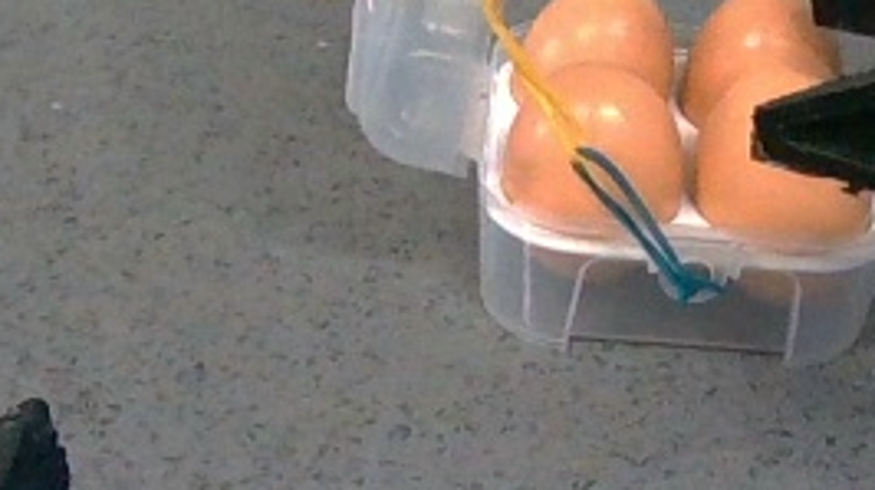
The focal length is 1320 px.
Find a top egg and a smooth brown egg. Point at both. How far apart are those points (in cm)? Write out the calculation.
Top egg: at (603, 21), depth ~ 32.7 cm
Smooth brown egg: at (764, 24), depth ~ 32.7 cm
Offset across the image ~ 4.0 cm
Depth offset = 32.7 - 32.7 = 0.0 cm
Straight-line distance = sqrt(offset across the image**2 + depth offset**2) = sqrt(4.0**2 + 0.0**2) = 4.0 cm
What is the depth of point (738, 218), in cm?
29.3
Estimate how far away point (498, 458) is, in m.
0.281
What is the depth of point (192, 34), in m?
0.437
